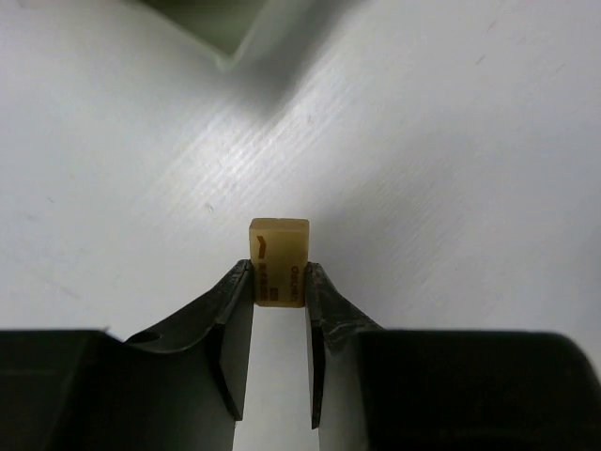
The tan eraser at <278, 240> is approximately 0.02m in width.
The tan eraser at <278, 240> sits 0.14m from the camera.
